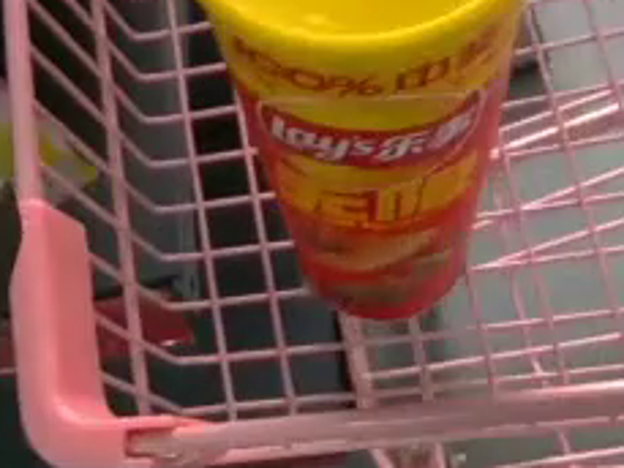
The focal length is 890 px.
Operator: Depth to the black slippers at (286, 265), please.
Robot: not in view
